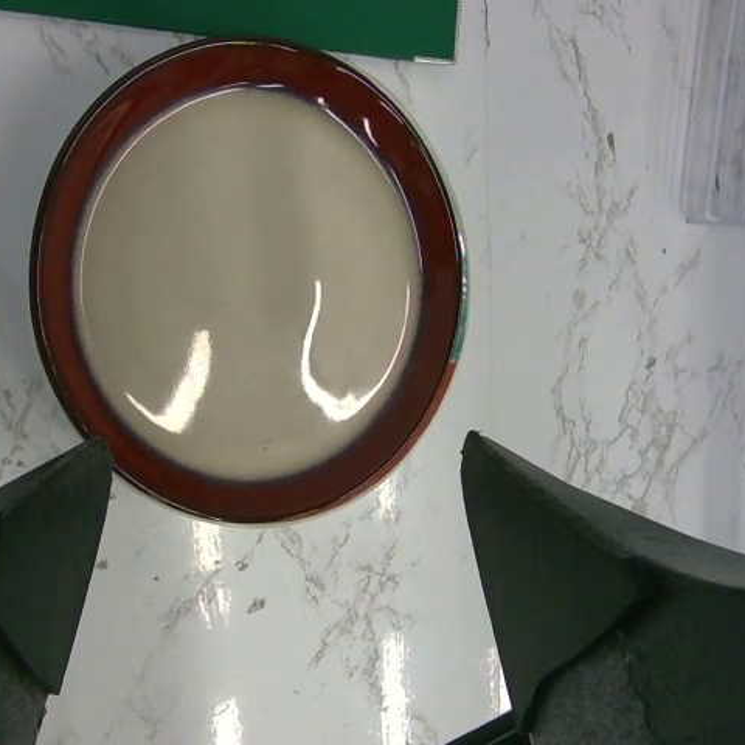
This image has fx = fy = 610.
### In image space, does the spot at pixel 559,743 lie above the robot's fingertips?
no

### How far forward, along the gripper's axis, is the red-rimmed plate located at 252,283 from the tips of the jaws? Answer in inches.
approximately 4.7 inches

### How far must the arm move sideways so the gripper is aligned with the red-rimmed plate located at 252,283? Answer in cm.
left: 1.5 centimeters

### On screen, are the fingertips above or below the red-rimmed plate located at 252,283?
below

